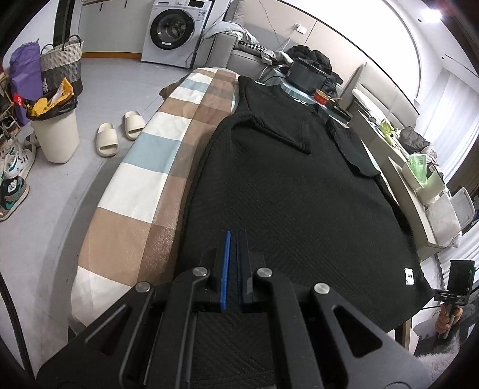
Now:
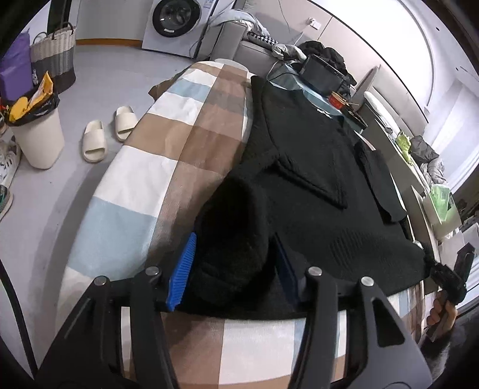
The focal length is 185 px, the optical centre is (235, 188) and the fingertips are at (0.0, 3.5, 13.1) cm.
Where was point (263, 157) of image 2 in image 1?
[242, 117]
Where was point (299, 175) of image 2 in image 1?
[270, 129]
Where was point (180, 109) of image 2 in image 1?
[189, 96]
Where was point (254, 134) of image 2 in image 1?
[238, 109]
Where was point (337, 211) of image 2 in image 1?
[301, 154]
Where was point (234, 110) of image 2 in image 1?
[226, 97]
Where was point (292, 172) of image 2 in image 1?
[264, 127]
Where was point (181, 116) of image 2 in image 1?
[191, 99]
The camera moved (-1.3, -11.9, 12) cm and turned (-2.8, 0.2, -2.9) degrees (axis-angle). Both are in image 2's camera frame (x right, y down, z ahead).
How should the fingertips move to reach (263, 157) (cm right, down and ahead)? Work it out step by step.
Match in image 1: (242, 117)
Lens distortion: too large to triangulate
Estimated depth ~ 21.6 cm
Right of the camera = (x - centre x) * depth / focal length = (263 - 235) * 21.6 / 185 = 3.3 cm
Down from the camera = (y - centre y) * depth / focal length = (157 - 188) * 21.6 / 185 = -3.6 cm
Offset = (right, down, depth) - fingertips = (3.3, -3.6, 21.6) - (0.0, 3.5, 13.1) = (3.3, -7.1, 8.5) cm
Between the fingers? no
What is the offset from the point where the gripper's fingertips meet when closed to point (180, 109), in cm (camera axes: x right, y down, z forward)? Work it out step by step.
Match in image 1: (189, 96)
Lens distortion: too large to triangulate
Estimated depth ~ 24.7 cm
Right of the camera ~ -8.2 cm
Down from the camera ~ -11.6 cm
Offset = (right, down, depth) - fingertips = (-8.2, -11.6, 24.7) - (0.0, 3.5, 13.1) = (-8.2, -15.1, 11.6) cm
Between the fingers? no
